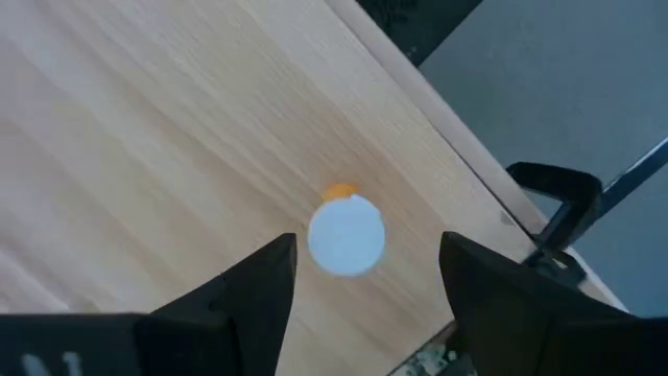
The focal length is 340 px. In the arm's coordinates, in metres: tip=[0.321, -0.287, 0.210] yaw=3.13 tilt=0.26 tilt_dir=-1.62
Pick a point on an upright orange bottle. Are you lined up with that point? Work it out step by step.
Upright orange bottle: pixel (347, 232)
Going straight down, the gripper lands at: (370, 245)
Error right in the image ≈ -0.008 m
Error up in the image ≈ 0.005 m
Image right, in the arm's axes = (cos(yaw), sin(yaw)) = (cos(3.13), sin(3.13)) = (-1.000, 0.012)
Image up, in the arm's axes = (-sin(yaw), cos(yaw)) = (-0.012, -1.000)
Move = error right × image right + error up × image up = -0.008 × (-1.000, 0.012) + 0.005 × (-0.012, -1.000) = (0.008, -0.005) m
New position = tip + move = (0.321, -0.287) + (0.008, -0.005) = (0.329, -0.292) m
Distance to move = √(0.008² + (-0.005)²) = 0.009 m
Lined up (within 0.02 m)? 0.009 < 0.02, so yes
